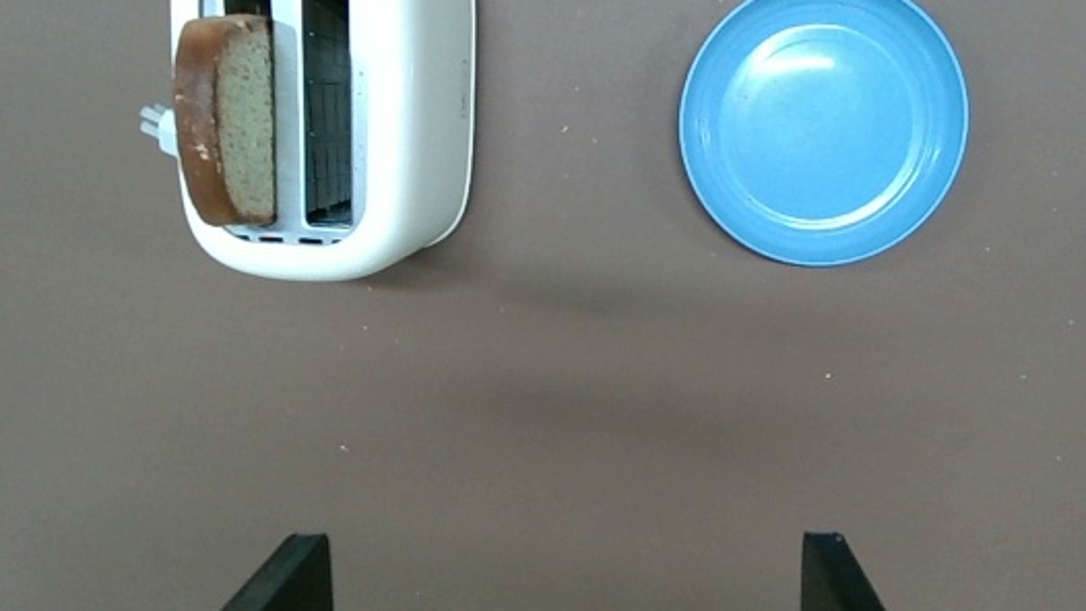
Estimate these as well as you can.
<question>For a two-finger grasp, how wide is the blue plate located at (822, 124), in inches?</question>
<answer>around 7.7 in</answer>
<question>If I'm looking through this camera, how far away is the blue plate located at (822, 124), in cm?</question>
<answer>around 56.3 cm</answer>
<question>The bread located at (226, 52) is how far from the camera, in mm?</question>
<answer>around 370 mm</answer>
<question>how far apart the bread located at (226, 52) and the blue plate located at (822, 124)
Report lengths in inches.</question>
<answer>around 14.9 in</answer>
